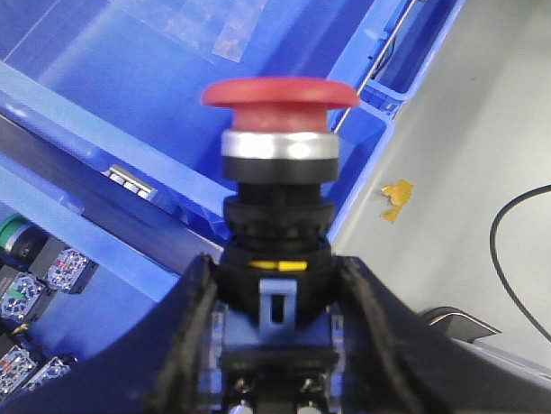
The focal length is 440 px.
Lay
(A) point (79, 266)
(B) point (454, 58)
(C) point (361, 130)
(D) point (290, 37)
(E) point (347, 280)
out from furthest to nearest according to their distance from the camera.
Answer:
(B) point (454, 58) > (C) point (361, 130) > (D) point (290, 37) > (A) point (79, 266) > (E) point (347, 280)

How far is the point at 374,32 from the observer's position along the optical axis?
0.893 feet

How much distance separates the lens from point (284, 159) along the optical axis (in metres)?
0.098

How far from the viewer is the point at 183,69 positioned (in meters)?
0.439

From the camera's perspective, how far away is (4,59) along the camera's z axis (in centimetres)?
41.9

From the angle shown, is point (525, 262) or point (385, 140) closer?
point (385, 140)

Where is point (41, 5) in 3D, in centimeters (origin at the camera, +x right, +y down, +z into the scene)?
(-22.9, -19.6, 42.6)

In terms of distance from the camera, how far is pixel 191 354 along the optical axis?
3.29 inches

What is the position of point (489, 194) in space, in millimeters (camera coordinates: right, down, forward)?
(581, -35, 1211)

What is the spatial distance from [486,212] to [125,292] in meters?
1.073

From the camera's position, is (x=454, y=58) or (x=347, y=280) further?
(x=454, y=58)

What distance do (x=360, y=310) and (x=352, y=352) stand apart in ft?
0.037

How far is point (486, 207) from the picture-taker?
1200mm

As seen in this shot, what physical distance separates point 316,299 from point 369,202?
1137mm

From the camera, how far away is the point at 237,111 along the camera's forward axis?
10.2cm

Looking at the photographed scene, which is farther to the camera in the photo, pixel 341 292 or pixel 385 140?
pixel 385 140

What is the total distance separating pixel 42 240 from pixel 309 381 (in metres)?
0.320

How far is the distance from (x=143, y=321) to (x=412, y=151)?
125.6cm

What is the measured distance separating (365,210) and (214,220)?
39.38 inches

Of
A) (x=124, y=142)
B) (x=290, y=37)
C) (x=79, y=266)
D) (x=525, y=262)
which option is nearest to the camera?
(x=124, y=142)

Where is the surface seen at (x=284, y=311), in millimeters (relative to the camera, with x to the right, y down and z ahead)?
(2, 25, 106)

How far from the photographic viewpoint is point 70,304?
375 mm

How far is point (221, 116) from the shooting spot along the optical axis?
1.420 feet
